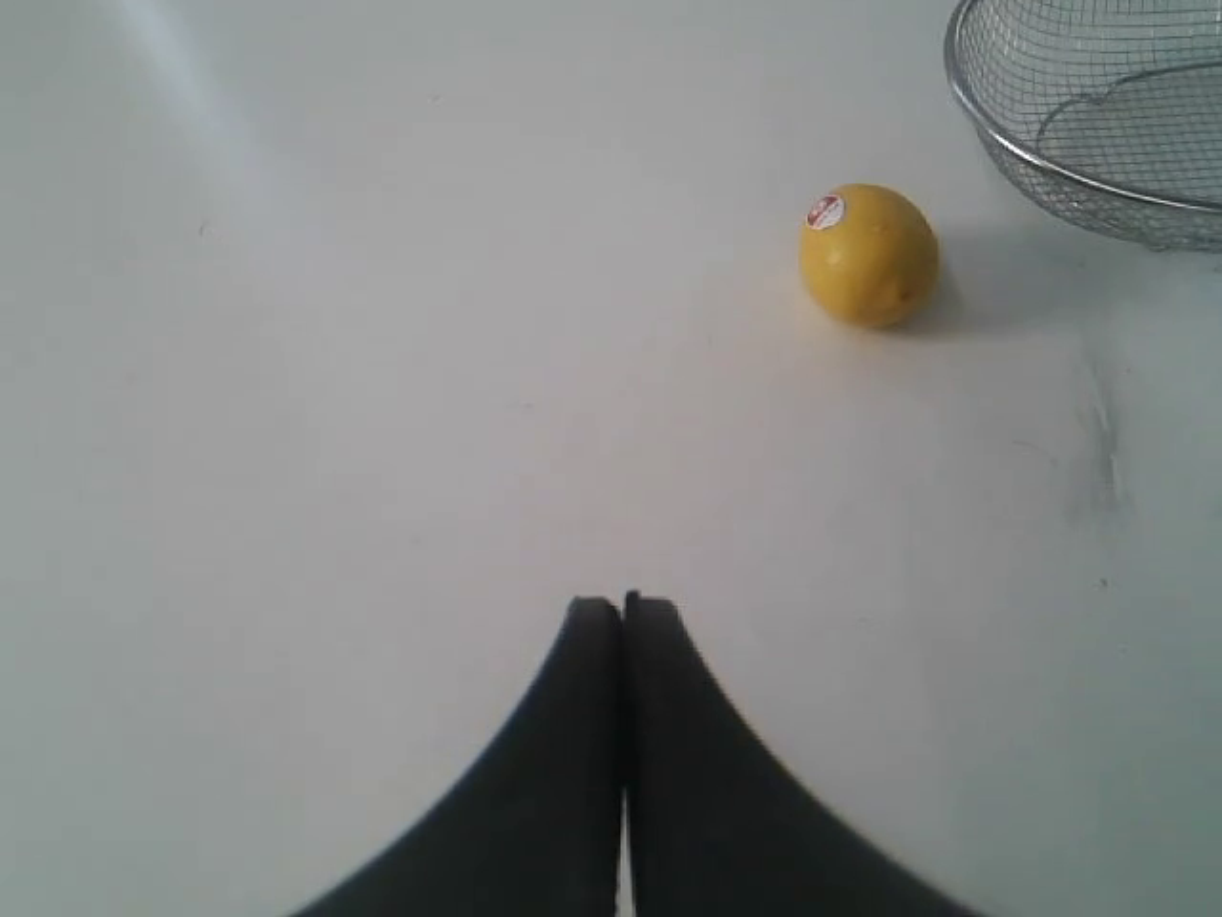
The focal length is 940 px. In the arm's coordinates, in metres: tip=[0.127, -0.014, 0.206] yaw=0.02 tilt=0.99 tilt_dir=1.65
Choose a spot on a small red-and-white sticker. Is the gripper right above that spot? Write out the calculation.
Small red-and-white sticker: pixel (825, 213)
Going straight down, the gripper lands: below the image
Offset right in the image ~ 0.074 m
Offset up in the image ~ 0.259 m
Image right, in the arm's axes = (cos(yaw), sin(yaw)) = (cos(0.02), sin(0.02)) = (1.000, 0.020)
Image up, in the arm's axes = (-sin(yaw), cos(yaw)) = (-0.020, 1.000)
Move = offset right * image right + offset up * image up = 0.074 * (1.000, 0.020) + 0.259 * (-0.020, 1.000) = (0.069, 0.260) m
New position = tip + move = (0.127, -0.014) + (0.069, 0.260) = (0.196, 0.246) m
Distance to move = sqrt(0.069**2 + 0.260**2) = 0.269 m
Lined up (within 0.02 m)? 0.269 >= 0.02, so no
